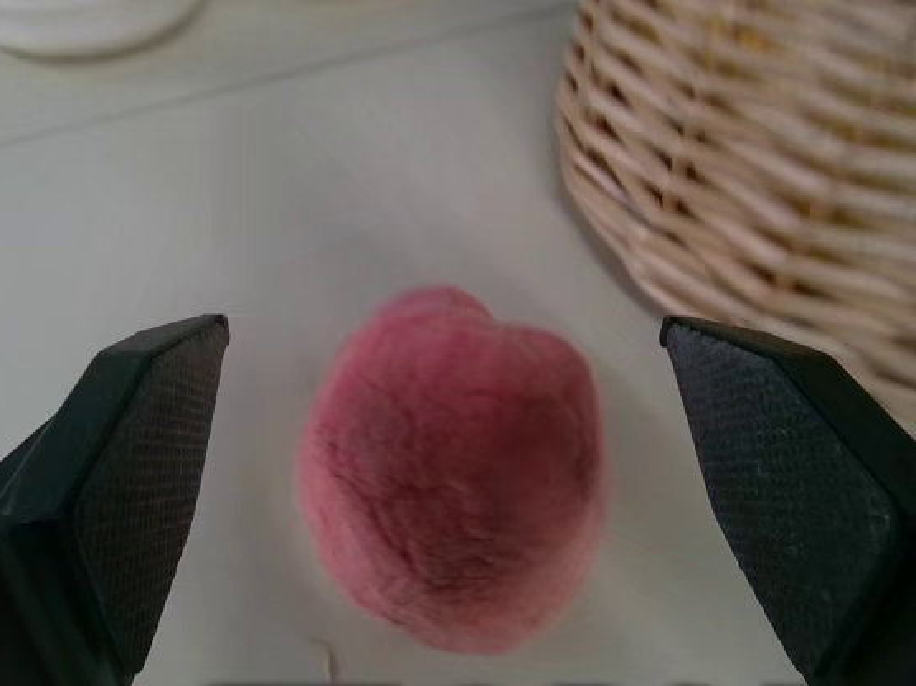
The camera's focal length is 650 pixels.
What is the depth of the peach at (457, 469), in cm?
11.7
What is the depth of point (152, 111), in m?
0.236
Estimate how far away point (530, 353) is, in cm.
12.0
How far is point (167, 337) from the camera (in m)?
0.085
